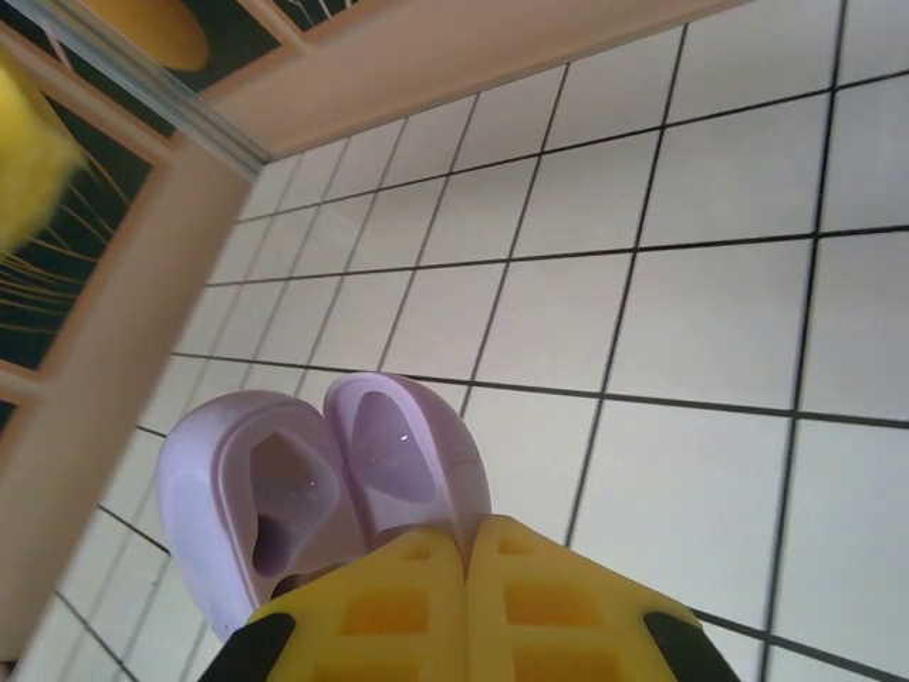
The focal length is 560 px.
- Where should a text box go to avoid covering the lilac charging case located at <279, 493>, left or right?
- Right.
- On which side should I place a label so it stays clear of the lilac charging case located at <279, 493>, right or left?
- Right.
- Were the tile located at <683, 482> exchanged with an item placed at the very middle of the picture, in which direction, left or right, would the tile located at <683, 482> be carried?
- Left.
